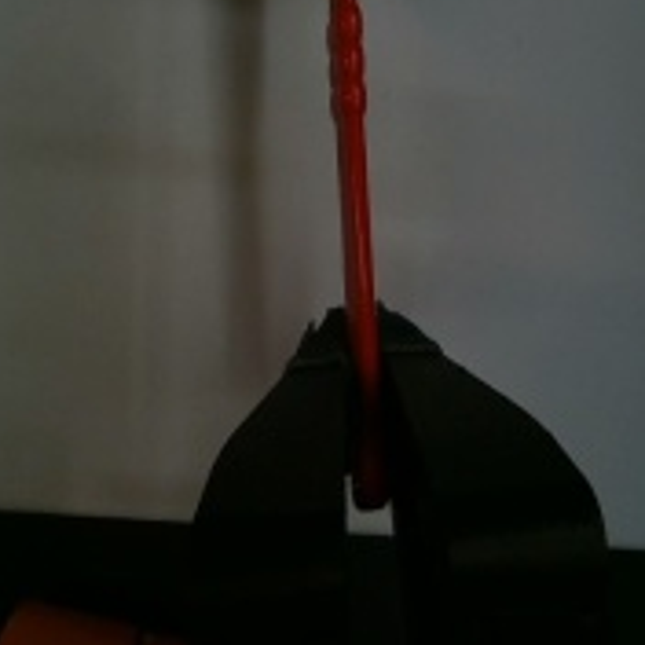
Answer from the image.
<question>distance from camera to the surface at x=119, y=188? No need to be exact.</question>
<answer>~18 cm</answer>
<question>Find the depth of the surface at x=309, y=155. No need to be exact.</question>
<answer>~18 cm</answer>
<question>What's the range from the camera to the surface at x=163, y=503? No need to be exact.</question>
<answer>~20 cm</answer>
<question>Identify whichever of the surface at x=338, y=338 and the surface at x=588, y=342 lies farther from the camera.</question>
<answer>The surface at x=588, y=342</answer>
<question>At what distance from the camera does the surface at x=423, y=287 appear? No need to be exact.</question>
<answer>~19 cm</answer>
